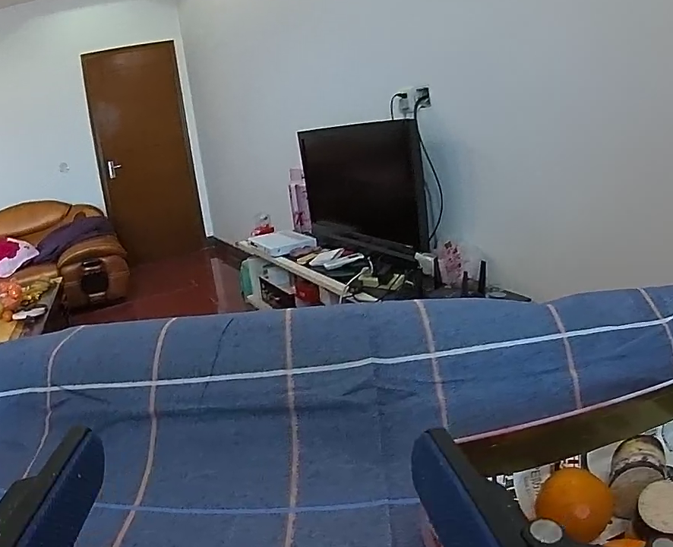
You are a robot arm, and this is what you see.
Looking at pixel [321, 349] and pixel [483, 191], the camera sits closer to pixel [321, 349].
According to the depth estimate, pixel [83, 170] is 3.65 metres from the camera.
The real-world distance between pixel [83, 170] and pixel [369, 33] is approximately 3.07 metres.
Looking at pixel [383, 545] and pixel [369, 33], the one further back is pixel [369, 33].
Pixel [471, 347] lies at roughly 0.28 metres from the camera.
